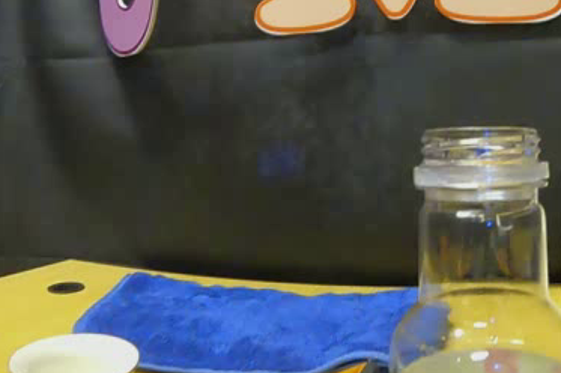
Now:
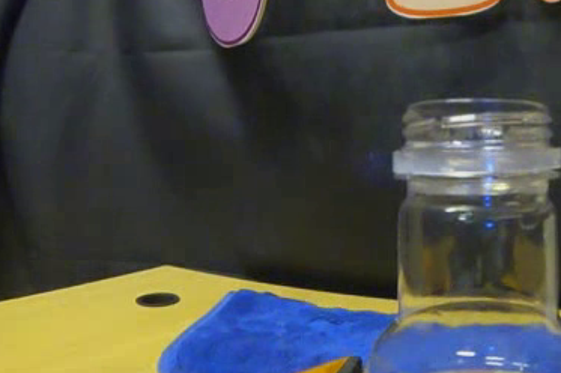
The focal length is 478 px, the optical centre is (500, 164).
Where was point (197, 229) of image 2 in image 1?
[95, 222]
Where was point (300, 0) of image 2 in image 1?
[184, 16]
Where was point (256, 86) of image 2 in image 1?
[145, 93]
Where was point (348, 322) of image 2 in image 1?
[224, 296]
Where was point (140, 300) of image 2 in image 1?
[51, 288]
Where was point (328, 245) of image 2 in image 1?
[208, 235]
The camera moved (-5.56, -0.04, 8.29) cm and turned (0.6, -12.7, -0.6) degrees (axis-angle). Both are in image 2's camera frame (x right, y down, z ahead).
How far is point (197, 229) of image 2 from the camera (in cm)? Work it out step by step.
Match in image 1: (95, 222)
Lens distortion: too large to triangulate
Depth by eye ≈ 54.3 cm
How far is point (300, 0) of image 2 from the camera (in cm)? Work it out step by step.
Match in image 1: (184, 16)
Lens distortion: too large to triangulate
Depth by eye ≈ 52.3 cm
